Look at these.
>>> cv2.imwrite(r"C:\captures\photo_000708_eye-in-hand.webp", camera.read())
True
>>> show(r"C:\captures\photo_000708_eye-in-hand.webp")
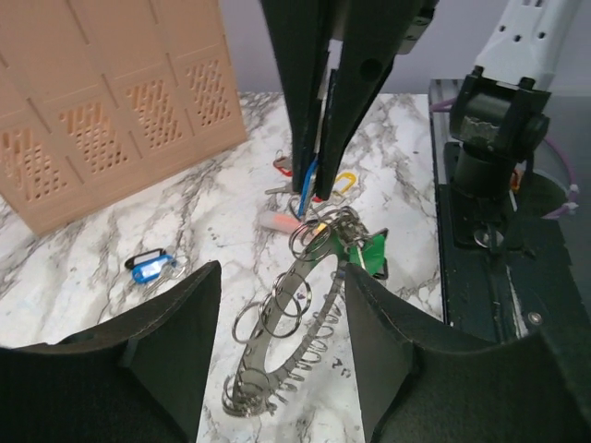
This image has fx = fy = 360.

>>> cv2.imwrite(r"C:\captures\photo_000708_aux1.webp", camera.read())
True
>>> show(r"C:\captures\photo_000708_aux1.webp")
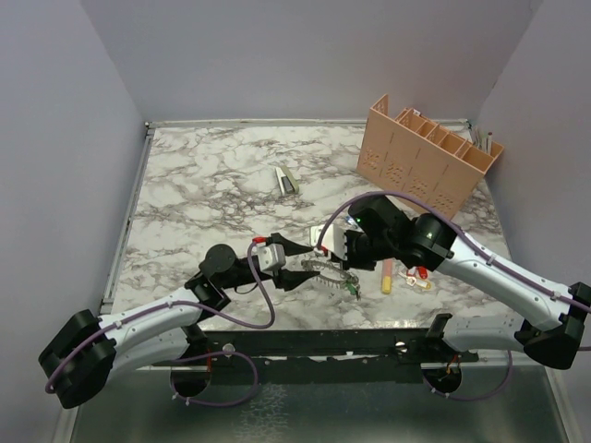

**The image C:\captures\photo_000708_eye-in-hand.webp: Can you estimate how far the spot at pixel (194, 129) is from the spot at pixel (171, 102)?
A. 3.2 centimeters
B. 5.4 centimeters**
B

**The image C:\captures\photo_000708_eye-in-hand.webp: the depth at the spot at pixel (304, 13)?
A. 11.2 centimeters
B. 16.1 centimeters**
A

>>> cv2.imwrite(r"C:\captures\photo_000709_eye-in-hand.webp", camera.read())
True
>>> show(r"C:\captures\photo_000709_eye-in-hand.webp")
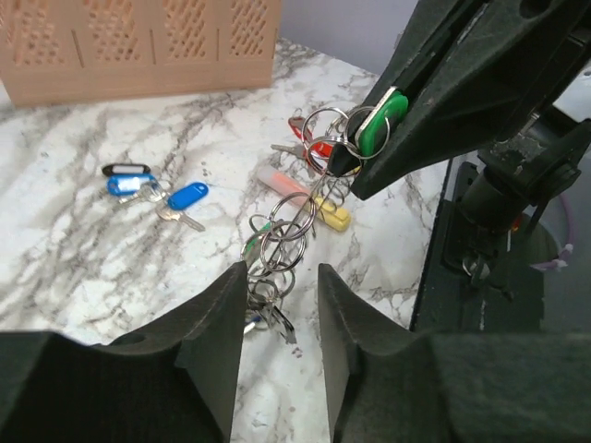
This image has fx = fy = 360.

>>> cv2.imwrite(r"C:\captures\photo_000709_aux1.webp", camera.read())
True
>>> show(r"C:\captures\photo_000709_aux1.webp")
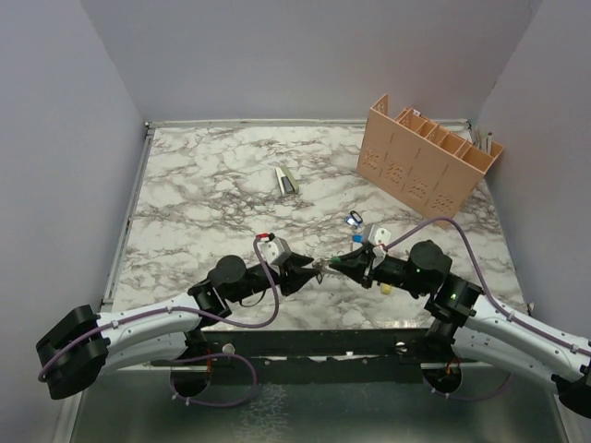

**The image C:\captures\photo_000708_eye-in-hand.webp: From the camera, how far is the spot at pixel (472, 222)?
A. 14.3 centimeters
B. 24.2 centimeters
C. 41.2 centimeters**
C

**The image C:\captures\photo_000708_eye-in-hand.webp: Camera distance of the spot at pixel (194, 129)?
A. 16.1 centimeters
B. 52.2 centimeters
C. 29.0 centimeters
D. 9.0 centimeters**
B

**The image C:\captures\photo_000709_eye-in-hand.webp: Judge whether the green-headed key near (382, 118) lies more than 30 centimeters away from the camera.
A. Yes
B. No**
B

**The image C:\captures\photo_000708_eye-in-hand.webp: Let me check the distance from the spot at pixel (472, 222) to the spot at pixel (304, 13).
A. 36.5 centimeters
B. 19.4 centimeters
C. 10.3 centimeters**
A

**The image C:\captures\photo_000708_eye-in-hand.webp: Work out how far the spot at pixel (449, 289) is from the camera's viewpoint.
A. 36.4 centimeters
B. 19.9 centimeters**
A

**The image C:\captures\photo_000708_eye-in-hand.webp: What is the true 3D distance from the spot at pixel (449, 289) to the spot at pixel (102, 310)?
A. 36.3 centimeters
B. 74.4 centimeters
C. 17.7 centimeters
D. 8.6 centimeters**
A

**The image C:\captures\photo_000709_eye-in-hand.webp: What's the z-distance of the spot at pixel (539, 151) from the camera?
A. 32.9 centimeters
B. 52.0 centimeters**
A

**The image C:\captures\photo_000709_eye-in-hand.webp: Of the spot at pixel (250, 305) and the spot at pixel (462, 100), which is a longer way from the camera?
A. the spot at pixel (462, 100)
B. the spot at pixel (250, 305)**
B

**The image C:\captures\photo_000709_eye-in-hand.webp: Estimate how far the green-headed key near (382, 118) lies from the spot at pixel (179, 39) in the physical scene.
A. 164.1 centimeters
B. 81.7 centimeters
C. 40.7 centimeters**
C

